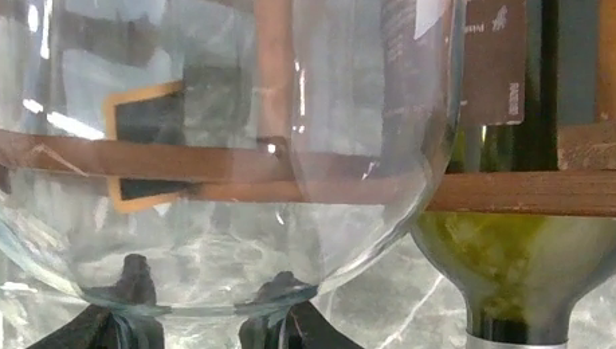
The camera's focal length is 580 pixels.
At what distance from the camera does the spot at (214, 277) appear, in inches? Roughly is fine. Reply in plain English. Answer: The spot at (214, 277) sits 4 in from the camera.
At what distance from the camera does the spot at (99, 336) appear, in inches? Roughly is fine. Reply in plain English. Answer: The spot at (99, 336) sits 4 in from the camera.
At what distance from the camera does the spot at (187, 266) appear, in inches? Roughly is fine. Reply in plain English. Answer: The spot at (187, 266) sits 4 in from the camera.
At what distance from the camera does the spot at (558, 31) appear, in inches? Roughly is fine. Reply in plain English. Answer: The spot at (558, 31) sits 6 in from the camera.
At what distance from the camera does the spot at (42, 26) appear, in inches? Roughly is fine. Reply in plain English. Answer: The spot at (42, 26) sits 3 in from the camera.
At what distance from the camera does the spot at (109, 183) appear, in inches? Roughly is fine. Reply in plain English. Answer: The spot at (109, 183) sits 3 in from the camera.
